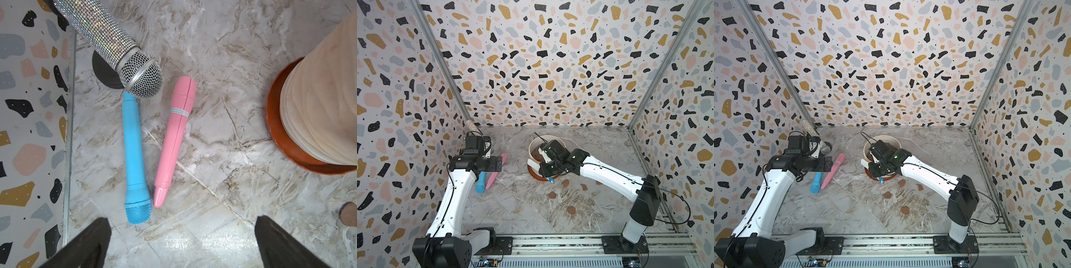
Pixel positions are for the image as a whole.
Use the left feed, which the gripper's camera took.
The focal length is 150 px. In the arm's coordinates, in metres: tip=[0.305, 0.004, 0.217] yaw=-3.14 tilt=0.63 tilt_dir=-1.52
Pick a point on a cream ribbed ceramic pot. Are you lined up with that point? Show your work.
Cream ribbed ceramic pot: pixel (331, 92)
Where the gripper would land if lowered straight down: (187, 184)
Offset right in the picture ≈ 0.170 m
Offset up in the picture ≈ 0.113 m
Picture right, in the arm's axes = (cos(yaw), sin(yaw)) = (cos(-3.14), sin(-3.14)) = (-1.000, -0.002)
Picture up, in the arm's axes = (-sin(yaw), cos(yaw)) = (0.002, -1.000)
Move = offset right * picture right + offset up * picture up = 0.170 * (-1.000, -0.002) + 0.113 * (0.002, -1.000) = (-0.170, -0.113) m
New position = tip + move = (0.305, 0.004) + (-0.170, -0.113) = (0.135, -0.109) m
Distance to move = sqrt((-0.170)^2 + (-0.113)^2) = 0.204 m
Lined up (within 0.02 m)? 0.204 >= 0.02, so no
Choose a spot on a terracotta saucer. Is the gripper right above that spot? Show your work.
Terracotta saucer: pixel (280, 139)
Where the gripper would land if lowered straight down: (187, 184)
Offset right in the picture ≈ 0.184 m
Offset up in the picture ≈ 0.082 m
Picture right, in the arm's axes = (cos(yaw), sin(yaw)) = (cos(-3.14), sin(-3.14)) = (-1.000, -0.002)
Picture up, in the arm's axes = (-sin(yaw), cos(yaw)) = (0.002, -1.000)
Move = offset right * picture right + offset up * picture up = 0.184 * (-1.000, -0.002) + 0.082 * (0.002, -1.000) = (-0.184, -0.082) m
New position = tip + move = (0.305, 0.004) + (-0.184, -0.082) = (0.121, -0.078) m
Distance to move = sqrt((-0.184)^2 + (-0.082)^2) = 0.201 m
Lined up (within 0.02 m)? 0.201 >= 0.02, so no
